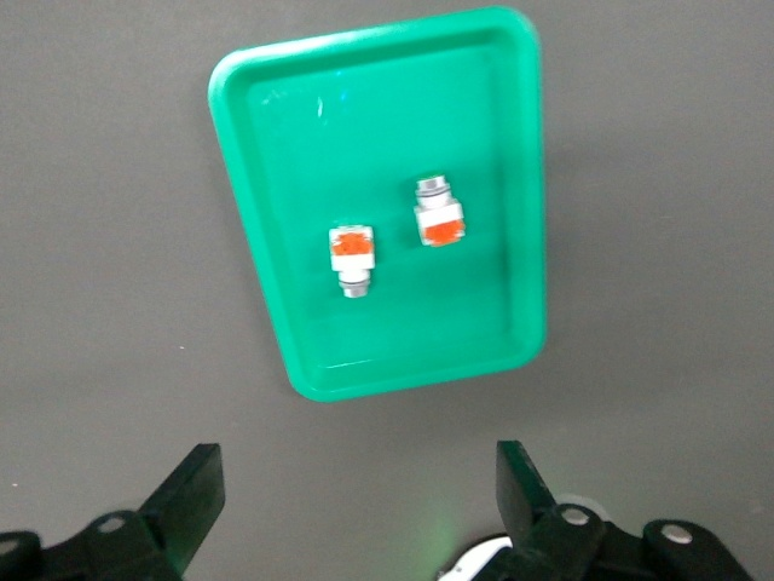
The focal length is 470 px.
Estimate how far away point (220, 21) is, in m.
0.365
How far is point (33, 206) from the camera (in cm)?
40.9
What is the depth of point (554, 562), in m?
0.086
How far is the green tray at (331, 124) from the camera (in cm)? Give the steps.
Actual span ≈ 33.3 cm
Opposite edges: (366, 29), (427, 384)
Span in the image = √((427 - 366)² + (384 - 29)²) = 360 px
Distance from the camera = focal length × actual span / span in the image = 470 × 33.3 / 360 = 43.5 cm
